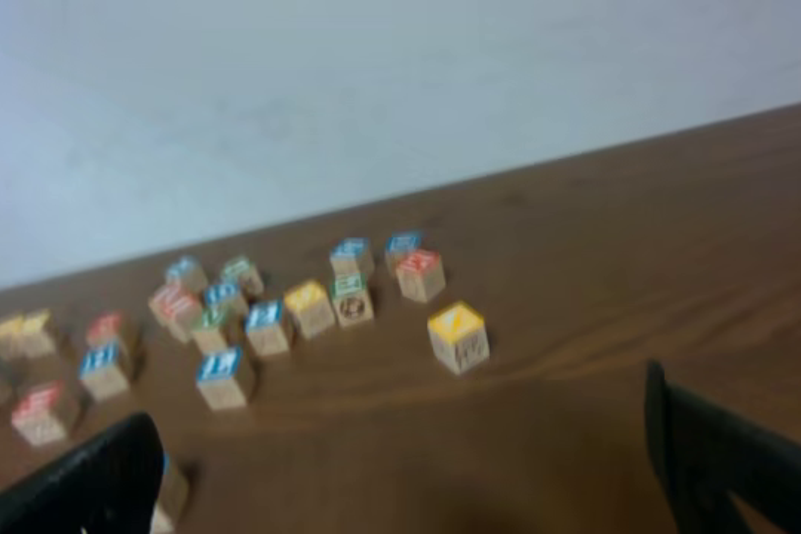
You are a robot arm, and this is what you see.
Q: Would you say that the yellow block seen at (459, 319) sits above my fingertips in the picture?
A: Yes.
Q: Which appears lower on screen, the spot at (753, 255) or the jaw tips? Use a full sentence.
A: In the shot, the jaw tips appear lower than the spot at (753, 255).
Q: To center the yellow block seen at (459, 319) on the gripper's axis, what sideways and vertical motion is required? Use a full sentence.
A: It's 5 centimeters to the right and 10 centimeters down in the gripper's frame.
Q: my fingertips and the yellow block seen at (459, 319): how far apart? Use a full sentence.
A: The gap from the gripper tips to the yellow block seen at (459, 319) is around 25 centimeters.
